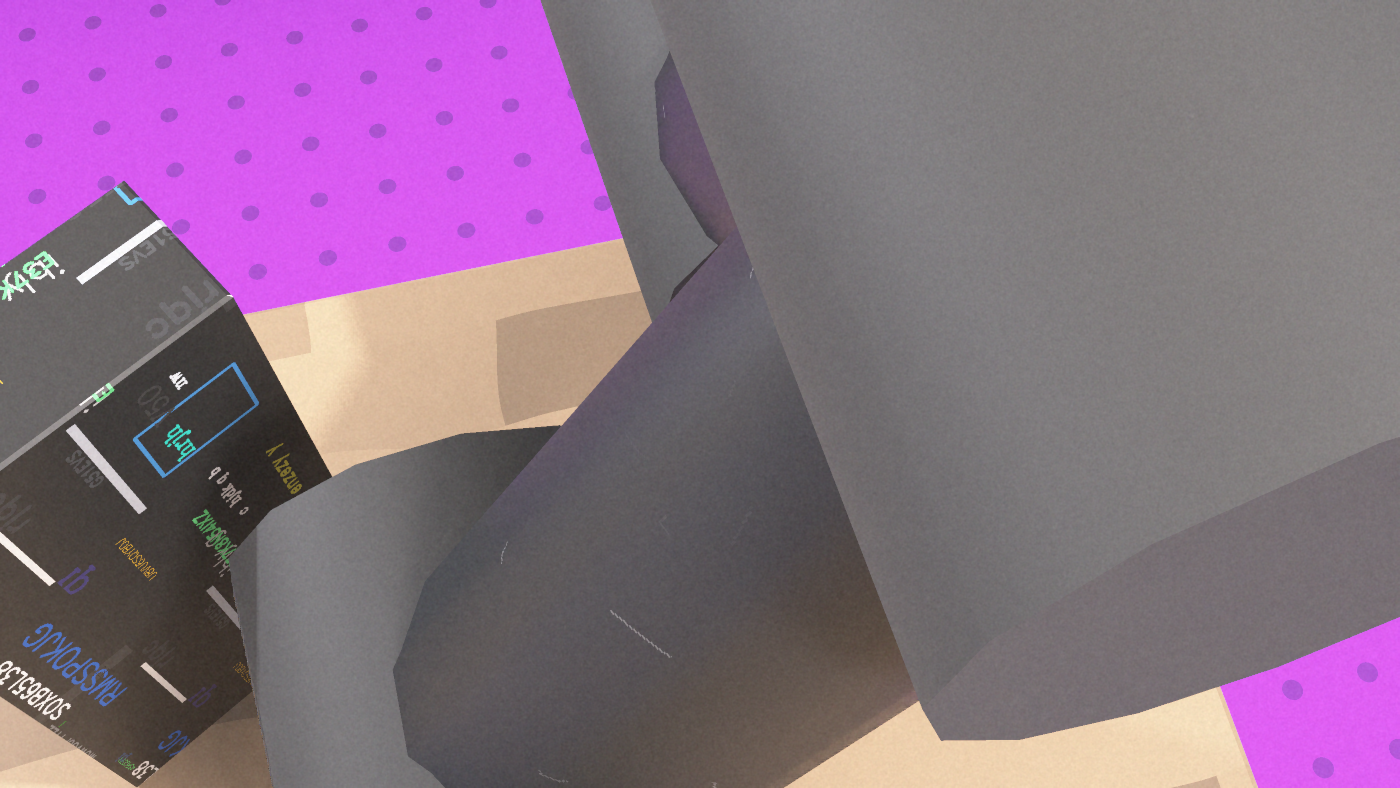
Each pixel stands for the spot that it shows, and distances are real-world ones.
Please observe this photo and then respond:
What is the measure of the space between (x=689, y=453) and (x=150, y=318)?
0.490 ft

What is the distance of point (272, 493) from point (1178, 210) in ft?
0.922

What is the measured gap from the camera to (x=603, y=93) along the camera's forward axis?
1.197ft

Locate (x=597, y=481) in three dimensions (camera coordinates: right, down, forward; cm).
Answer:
(-1.5, 1.3, 23.4)

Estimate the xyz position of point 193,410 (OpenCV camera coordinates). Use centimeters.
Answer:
(-10.5, 0.3, 33.8)

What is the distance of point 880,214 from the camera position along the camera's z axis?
16.9cm

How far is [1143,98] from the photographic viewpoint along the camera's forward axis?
0.154m

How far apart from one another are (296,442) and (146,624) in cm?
5.8

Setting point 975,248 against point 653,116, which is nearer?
point 975,248

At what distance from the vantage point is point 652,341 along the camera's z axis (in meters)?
0.232

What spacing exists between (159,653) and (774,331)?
0.842ft

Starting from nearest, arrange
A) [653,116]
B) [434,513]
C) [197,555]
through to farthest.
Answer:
[434,513] < [653,116] < [197,555]

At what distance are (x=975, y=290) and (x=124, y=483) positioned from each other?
23.3cm

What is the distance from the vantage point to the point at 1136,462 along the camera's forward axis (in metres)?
0.145

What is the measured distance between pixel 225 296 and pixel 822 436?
0.173m

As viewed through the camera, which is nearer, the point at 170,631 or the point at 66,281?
the point at 66,281

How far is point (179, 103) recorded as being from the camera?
137.5 cm

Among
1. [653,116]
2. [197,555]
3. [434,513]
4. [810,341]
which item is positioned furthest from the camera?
[197,555]

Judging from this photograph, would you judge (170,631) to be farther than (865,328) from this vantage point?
Yes

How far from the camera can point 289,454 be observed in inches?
14.94

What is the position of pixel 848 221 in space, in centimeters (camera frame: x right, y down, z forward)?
(1.6, -1.8, 17.2)

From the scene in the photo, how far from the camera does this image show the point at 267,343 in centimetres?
50.6

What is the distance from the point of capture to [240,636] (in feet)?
1.402
